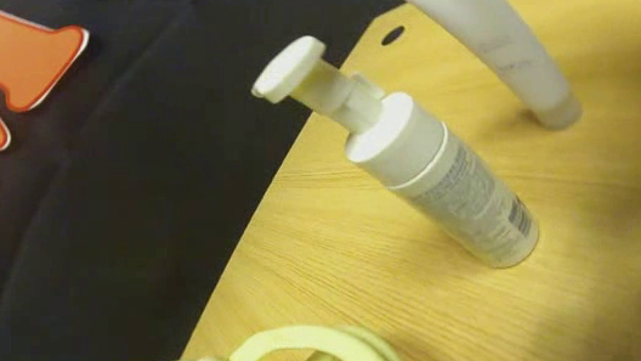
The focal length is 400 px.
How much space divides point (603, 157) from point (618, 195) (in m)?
0.035

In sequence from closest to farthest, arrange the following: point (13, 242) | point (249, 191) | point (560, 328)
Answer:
point (560, 328), point (13, 242), point (249, 191)

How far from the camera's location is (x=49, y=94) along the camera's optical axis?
0.437 m

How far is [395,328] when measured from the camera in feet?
0.872

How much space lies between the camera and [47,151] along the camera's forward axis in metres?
0.439

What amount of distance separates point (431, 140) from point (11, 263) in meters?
0.542

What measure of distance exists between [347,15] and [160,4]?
0.349 meters

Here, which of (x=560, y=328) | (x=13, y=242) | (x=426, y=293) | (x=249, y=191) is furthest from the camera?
(x=249, y=191)

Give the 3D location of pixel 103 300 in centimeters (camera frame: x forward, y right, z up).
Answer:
(48.1, -32.1, -18.4)

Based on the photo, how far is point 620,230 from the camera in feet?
0.576

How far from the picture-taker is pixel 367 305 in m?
0.306

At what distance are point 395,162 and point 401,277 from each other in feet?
0.510

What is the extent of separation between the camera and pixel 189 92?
55.4 cm

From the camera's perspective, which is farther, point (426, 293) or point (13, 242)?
point (13, 242)

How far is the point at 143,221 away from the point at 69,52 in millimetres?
314

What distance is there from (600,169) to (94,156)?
561 mm

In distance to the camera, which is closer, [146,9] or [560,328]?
[560,328]

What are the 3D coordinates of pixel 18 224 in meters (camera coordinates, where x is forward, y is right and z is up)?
(0.412, -0.408, -0.038)

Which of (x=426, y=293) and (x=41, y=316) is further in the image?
(x=41, y=316)

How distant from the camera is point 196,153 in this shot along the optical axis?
0.567m

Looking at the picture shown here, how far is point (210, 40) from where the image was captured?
572 mm

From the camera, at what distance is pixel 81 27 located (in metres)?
0.454

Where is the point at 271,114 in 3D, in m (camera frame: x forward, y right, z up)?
(0.635, -0.079, 0.126)
